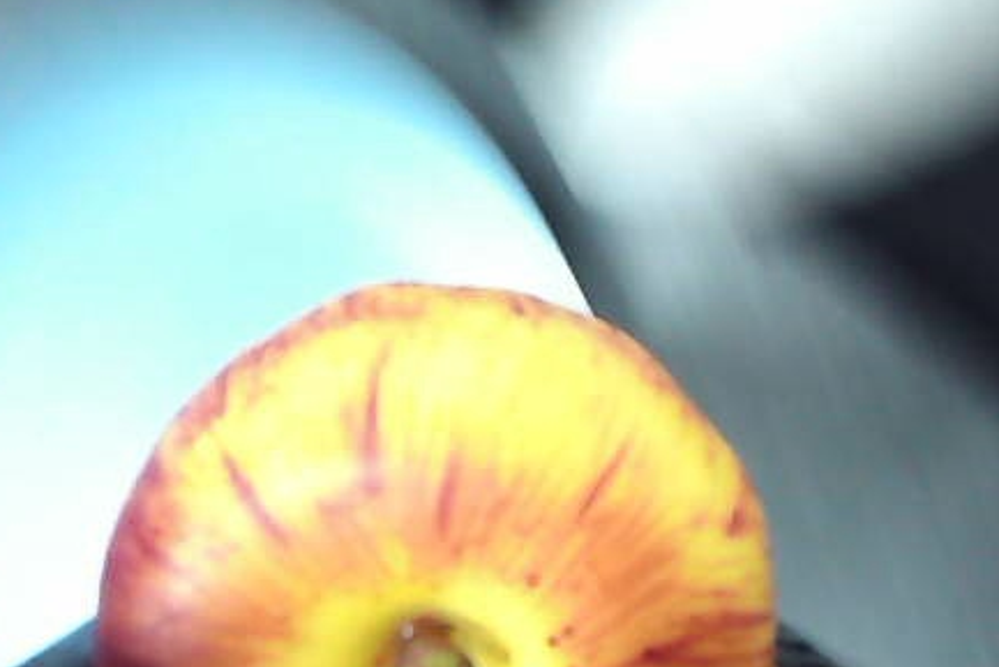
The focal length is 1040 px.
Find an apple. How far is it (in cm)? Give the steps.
Location: (441, 619)
Edge pixels: (100, 625), (774, 625)
Apparent size = 774 - 100 = 674 px
True size ≈ 5.6 cm
Depth = focal length * true size / apparent size = 1040 * 5.6 / 674 = 8.6 cm
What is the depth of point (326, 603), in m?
0.082
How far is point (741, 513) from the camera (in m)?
0.086
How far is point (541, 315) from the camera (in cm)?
8.7
